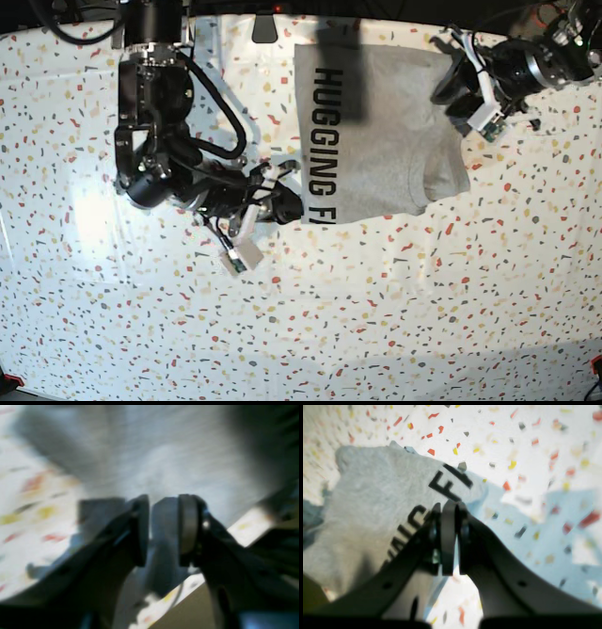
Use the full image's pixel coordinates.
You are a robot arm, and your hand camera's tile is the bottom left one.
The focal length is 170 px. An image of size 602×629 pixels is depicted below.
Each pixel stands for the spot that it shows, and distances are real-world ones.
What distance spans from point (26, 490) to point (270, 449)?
258mm

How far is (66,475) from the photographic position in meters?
0.180

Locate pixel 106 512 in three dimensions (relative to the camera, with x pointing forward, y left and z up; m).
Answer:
(0.179, 0.043, 0.004)

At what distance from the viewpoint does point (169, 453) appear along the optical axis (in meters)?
0.168

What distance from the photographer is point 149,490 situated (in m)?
0.167

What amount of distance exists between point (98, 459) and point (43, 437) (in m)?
0.057

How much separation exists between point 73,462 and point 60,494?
3.4 cm

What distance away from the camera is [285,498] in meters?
0.170

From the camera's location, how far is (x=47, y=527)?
0.594ft

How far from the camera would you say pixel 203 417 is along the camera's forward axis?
0.564 feet

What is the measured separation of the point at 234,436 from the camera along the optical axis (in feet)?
0.560

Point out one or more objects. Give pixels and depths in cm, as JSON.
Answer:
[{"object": "grey T-shirt", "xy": [165, 452], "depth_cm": 16.9}]

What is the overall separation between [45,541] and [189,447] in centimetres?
17.4

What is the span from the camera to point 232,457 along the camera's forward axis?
0.170 meters

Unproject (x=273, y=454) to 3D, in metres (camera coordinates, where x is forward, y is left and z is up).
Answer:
(0.170, -0.134, 0.068)
